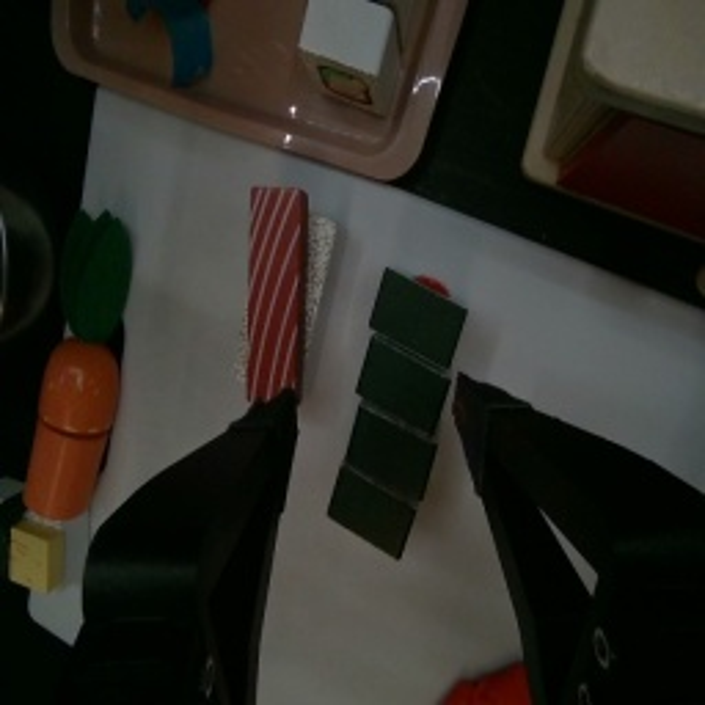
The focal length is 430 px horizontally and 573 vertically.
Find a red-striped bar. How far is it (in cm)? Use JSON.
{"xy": [276, 290], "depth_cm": 20.3}
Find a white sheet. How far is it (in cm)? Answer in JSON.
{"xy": [166, 375], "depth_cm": 25.9}
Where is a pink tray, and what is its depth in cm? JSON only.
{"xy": [249, 125], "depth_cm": 22.9}
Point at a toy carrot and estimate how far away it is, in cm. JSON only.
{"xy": [72, 430], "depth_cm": 24.2}
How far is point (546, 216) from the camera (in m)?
0.206
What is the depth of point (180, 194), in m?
0.247
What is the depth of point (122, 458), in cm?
27.3
